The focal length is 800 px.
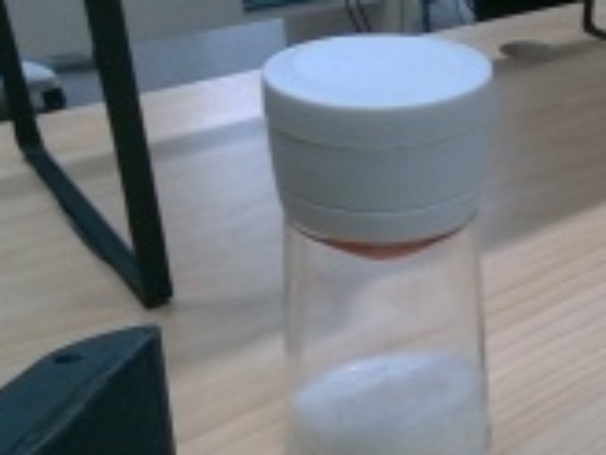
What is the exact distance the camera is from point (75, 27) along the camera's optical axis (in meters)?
1.74

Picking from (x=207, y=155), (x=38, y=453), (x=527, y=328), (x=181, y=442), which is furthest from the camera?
(x=207, y=155)

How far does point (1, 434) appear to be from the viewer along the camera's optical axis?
0.248 ft

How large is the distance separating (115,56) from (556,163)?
0.33 meters

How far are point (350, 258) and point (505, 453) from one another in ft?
0.41

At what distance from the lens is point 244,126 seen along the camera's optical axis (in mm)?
623

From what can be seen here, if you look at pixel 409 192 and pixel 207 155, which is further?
pixel 207 155

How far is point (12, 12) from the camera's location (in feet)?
5.54

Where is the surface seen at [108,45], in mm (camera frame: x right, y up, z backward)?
(-65, 62, -302)

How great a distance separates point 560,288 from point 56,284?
0.853 feet

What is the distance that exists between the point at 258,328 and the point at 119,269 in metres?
0.09

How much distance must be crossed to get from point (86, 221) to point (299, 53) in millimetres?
274

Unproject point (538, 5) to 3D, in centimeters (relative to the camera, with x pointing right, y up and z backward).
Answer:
(50.4, 47.7, -169.7)

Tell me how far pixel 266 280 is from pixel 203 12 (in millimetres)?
1512

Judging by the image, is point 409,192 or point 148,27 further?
point 148,27

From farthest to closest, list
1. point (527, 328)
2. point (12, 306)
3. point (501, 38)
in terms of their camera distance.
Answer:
point (501, 38), point (12, 306), point (527, 328)

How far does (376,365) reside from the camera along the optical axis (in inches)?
9.58

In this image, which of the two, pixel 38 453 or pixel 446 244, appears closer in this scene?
pixel 38 453

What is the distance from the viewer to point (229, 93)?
0.69m

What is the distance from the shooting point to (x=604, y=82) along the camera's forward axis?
2.202 feet

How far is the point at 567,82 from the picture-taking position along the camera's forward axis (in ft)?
2.22

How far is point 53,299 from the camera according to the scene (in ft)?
1.41

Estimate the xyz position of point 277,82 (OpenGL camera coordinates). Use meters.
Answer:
(-0.006, 0.038, -0.220)
